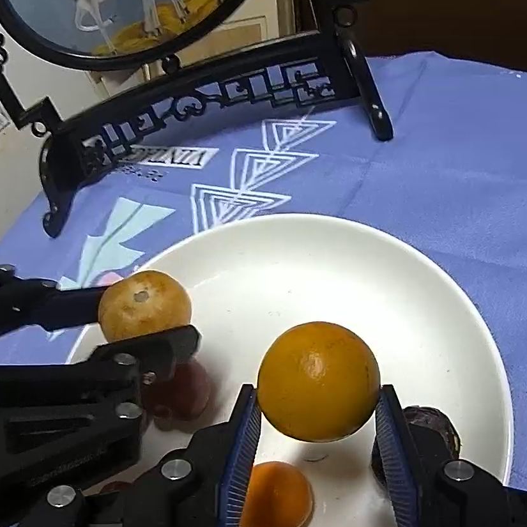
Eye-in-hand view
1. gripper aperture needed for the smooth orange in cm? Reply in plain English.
3.4 centimeters
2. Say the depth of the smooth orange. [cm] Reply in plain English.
Looks like 10.0 centimeters.
